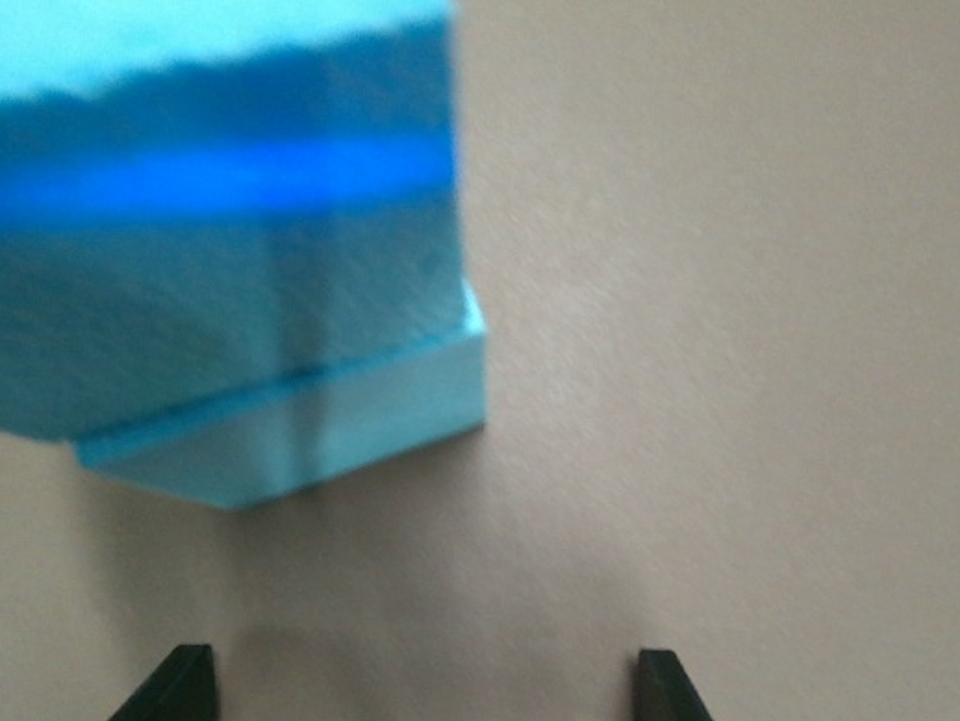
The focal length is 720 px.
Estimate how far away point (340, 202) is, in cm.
6.3
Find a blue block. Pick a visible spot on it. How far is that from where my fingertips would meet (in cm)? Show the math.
Where the fingertips would meet: at (433, 664), depth ≈ 16.4 cm
Blue block: at (243, 447), depth ≈ 11.5 cm
Forward = object depth − fingertip depth = 11.5 − 16.4 = -4.9 cm
Right of the fingertips ≈ -2.7 cm
Down from the fingertips ≈ -5.3 cm
Total distance = √(forward² + right² + down²) = √((-4.9)² + (-2.7)² + (-5.3)²) = 7.7 cm
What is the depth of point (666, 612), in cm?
15.4
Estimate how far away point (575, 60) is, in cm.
18.3
